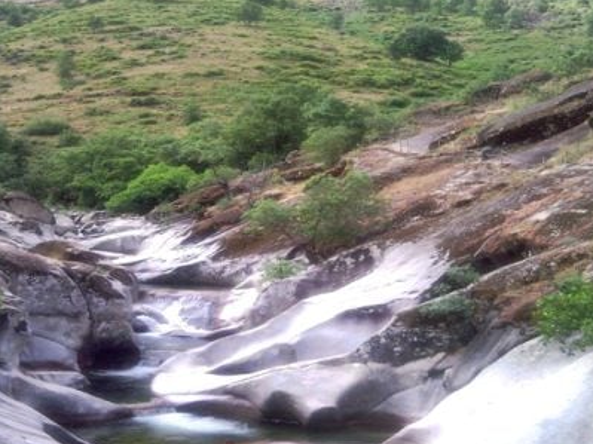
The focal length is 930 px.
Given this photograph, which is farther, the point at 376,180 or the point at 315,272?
the point at 376,180

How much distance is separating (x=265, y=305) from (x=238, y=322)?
169 centimetres

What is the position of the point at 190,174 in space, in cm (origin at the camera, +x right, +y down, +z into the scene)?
(-756, -341, 6656)

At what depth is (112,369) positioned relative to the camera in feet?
98.7

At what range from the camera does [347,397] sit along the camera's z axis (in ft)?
74.2

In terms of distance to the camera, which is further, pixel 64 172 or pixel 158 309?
pixel 64 172

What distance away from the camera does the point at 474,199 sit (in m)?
34.8

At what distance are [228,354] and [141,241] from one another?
82.7 ft

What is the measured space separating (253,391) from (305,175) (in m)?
28.0

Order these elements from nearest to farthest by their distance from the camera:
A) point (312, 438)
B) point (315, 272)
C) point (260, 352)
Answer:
1. point (312, 438)
2. point (260, 352)
3. point (315, 272)

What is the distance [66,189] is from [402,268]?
52.2 metres

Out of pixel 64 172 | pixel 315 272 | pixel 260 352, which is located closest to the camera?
pixel 260 352

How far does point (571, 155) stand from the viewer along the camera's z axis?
115 feet

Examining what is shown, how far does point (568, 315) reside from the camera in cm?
1315

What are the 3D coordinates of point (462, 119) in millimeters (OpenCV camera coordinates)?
(9301, -5777, 53754)

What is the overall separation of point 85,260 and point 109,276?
5.21 metres

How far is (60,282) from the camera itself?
2942 cm

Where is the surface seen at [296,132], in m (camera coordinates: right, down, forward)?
(-0.03, -6.11, 64.25)

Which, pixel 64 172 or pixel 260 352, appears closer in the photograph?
pixel 260 352

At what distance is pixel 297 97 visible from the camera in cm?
6648

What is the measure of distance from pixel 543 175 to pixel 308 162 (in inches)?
920

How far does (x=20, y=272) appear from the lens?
28.9 m

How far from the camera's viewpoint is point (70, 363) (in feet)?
94.4
